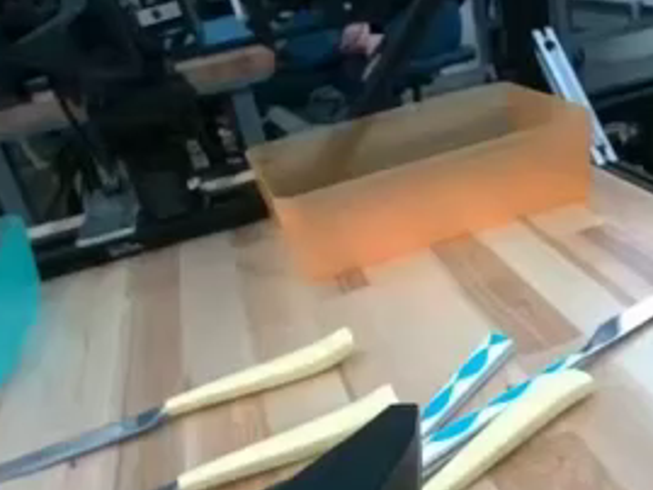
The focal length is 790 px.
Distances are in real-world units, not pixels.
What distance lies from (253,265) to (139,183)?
159 mm

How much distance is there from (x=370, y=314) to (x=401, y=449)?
414 millimetres

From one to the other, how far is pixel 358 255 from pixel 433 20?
26.1cm

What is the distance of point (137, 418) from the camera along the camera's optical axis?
0.452 m

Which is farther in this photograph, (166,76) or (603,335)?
(166,76)

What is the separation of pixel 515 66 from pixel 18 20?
417 millimetres

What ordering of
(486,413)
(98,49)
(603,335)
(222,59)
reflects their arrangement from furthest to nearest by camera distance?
(222,59) → (98,49) → (603,335) → (486,413)

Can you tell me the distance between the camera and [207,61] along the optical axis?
1.929 m

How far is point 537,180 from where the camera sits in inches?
22.57

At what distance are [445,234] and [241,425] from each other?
22.5cm

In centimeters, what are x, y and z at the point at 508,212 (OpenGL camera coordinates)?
(13.6, 2.5, -57.7)

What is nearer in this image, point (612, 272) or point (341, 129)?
point (612, 272)

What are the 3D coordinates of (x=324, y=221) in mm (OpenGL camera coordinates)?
(1, 15, -551)

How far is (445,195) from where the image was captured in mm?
560

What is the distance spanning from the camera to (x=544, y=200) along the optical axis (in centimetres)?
58.1

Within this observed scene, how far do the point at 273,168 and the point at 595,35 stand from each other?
3.509m

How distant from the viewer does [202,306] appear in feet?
1.899

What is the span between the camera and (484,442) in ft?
1.092

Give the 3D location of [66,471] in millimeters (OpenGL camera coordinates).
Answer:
(-130, -116, -423)

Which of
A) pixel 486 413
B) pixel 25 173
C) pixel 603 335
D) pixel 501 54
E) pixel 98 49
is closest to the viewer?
pixel 486 413

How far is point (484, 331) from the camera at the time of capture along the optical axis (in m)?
0.444

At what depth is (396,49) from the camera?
0.711m
